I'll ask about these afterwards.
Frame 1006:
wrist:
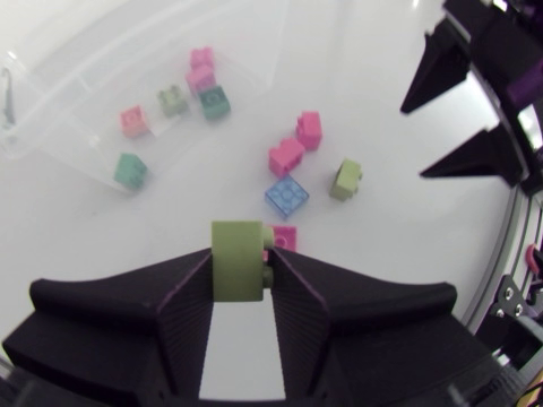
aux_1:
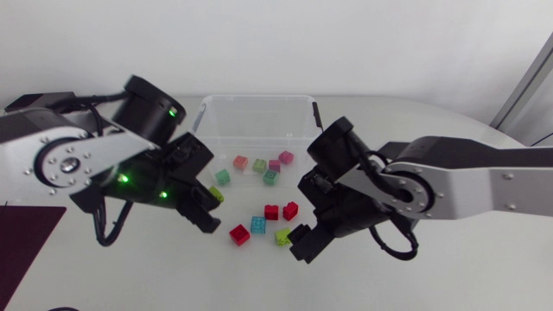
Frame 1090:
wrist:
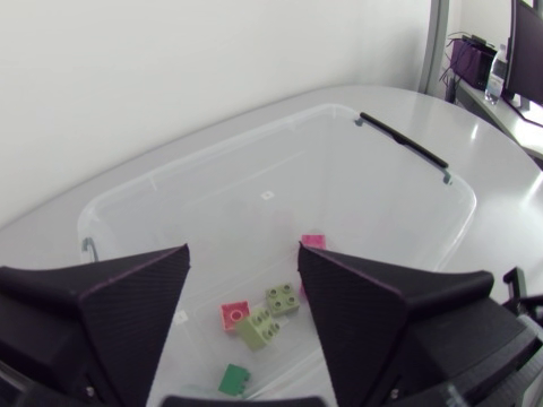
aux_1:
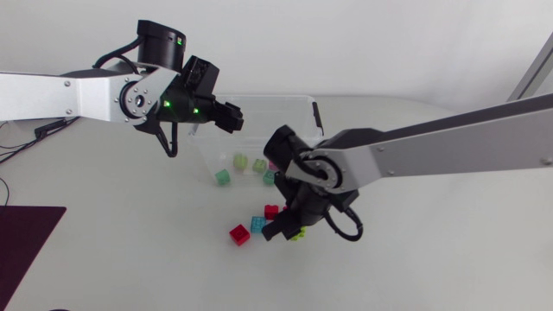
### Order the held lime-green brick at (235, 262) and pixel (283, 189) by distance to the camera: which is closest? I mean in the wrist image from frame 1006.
held lime-green brick at (235, 262)

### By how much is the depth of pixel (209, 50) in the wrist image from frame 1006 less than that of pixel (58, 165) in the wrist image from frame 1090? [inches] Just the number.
8.9

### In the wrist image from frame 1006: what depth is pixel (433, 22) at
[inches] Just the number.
16.2

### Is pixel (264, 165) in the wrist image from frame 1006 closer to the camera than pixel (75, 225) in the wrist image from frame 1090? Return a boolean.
true

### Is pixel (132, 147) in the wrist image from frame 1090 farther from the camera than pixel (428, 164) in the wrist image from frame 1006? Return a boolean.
true

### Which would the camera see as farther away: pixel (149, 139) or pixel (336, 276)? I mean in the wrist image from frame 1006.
pixel (149, 139)

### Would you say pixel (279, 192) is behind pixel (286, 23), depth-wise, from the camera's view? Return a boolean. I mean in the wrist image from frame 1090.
false

